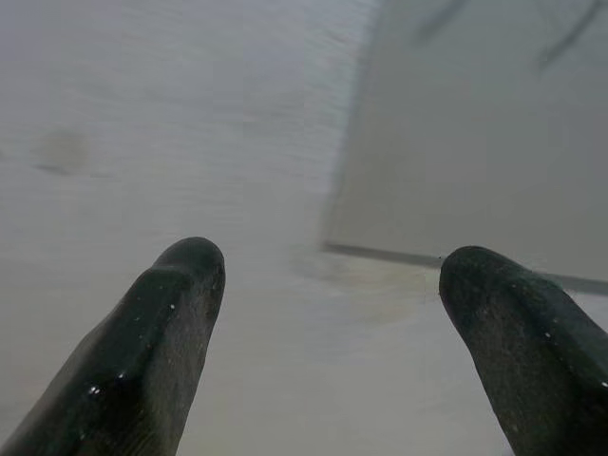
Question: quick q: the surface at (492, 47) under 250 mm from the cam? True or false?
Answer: true

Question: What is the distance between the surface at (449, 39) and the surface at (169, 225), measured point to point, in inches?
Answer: In the real scene, the surface at (449, 39) and the surface at (169, 225) are separated by 5.8 in, point to point.

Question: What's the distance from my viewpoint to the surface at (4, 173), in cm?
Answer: The range from the camera to the surface at (4, 173) is 16.7 cm.

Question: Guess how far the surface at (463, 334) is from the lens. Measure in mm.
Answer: Seen from the camera, the surface at (463, 334) lies at a depth of 91 mm.

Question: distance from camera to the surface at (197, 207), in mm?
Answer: The surface at (197, 207) sits 181 mm from the camera.

